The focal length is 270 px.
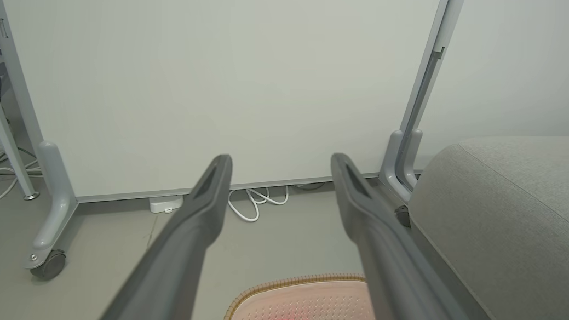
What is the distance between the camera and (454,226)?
553 mm

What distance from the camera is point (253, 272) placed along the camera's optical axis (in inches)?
26.10

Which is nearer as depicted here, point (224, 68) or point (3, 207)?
point (224, 68)

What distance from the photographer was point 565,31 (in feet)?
2.514

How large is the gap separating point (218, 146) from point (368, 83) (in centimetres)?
45.3

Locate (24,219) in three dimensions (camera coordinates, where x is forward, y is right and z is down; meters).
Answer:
(0.731, -0.717, 0.165)

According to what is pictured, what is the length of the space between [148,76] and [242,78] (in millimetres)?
212

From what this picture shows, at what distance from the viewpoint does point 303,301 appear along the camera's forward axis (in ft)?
1.644

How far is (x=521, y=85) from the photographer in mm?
856

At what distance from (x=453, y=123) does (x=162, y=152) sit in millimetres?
929

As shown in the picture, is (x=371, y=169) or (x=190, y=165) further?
(x=371, y=169)

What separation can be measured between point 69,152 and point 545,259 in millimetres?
965

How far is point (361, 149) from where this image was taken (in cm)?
86.0

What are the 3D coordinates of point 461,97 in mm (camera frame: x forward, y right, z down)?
(839, 580, -204)

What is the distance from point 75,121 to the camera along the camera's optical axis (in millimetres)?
611

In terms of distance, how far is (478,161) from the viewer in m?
0.531

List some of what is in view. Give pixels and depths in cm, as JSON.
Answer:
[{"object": "basket", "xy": [296, 296], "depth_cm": 49.1}]

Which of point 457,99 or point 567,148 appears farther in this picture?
point 457,99
